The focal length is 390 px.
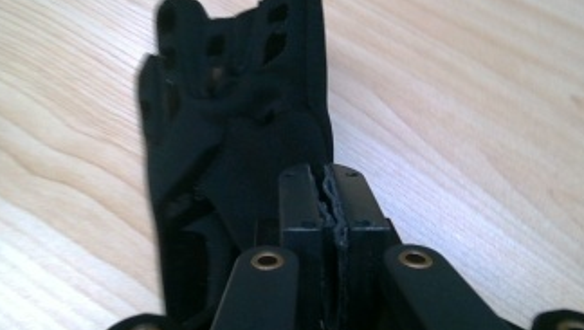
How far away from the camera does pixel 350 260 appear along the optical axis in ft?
0.25

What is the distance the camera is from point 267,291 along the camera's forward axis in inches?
2.43

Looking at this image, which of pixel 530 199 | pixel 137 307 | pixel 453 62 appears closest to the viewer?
pixel 137 307

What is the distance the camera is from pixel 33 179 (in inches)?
7.04

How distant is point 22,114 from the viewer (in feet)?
0.63

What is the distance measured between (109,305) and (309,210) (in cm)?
11.9

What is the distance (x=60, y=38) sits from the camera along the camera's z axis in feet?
0.69

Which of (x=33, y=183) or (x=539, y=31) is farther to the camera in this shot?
(x=539, y=31)

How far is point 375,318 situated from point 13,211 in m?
0.17

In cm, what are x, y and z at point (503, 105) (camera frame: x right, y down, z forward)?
(10.7, -3.0, 20.0)

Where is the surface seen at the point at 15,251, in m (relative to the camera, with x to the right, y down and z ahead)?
(-0.120, 0.037, 0.166)

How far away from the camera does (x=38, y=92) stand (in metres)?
0.20

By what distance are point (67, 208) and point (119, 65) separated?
0.08 m

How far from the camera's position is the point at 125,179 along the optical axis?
0.18m

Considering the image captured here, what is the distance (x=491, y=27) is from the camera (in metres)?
0.22

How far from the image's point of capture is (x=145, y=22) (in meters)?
0.21

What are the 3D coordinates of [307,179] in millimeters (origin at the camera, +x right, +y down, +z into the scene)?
(4, 4, 100)

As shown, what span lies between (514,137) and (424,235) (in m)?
0.07

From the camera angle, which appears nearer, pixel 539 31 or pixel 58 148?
pixel 58 148

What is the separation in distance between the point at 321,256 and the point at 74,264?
0.13m

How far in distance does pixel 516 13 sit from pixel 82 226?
0.829 feet

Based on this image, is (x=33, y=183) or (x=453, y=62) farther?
(x=453, y=62)

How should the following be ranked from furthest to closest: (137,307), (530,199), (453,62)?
(453,62), (530,199), (137,307)
